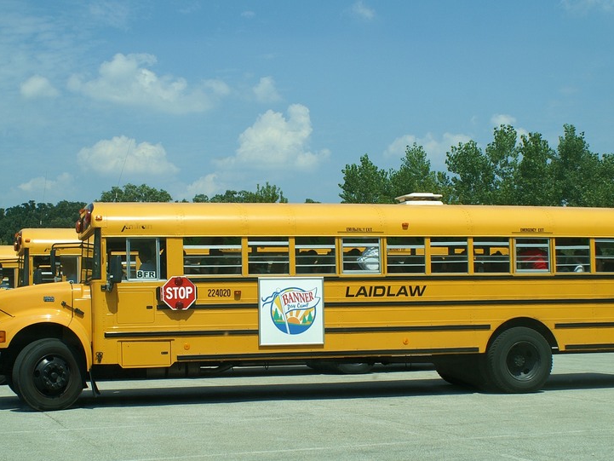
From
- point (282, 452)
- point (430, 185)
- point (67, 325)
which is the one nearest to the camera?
point (282, 452)

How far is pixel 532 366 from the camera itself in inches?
498

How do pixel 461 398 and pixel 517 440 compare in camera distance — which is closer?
pixel 517 440

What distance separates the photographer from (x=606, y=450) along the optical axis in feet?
26.1

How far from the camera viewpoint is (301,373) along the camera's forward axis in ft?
54.4

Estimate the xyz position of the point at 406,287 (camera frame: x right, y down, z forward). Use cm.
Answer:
(136, 78, 1213)

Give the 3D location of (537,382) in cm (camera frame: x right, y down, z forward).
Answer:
(327, 214, 1260)

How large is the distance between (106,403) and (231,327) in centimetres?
204

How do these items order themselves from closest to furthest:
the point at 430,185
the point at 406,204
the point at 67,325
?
1. the point at 67,325
2. the point at 406,204
3. the point at 430,185

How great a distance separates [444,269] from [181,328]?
12.2 feet

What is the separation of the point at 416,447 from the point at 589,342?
223 inches

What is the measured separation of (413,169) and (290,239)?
45830mm

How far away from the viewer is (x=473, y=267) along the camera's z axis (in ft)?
40.9

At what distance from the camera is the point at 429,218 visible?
12.4m

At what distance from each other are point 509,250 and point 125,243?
17.6 feet

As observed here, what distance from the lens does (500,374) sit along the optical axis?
489 inches

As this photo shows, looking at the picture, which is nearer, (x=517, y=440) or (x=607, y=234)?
(x=517, y=440)

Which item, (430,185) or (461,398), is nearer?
(461,398)

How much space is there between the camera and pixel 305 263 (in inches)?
464

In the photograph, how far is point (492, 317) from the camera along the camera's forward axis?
1247 cm

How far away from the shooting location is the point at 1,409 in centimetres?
1128

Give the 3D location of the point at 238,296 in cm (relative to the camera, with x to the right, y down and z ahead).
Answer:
(-88, 85, 1149)

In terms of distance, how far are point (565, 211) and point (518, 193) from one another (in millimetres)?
45674
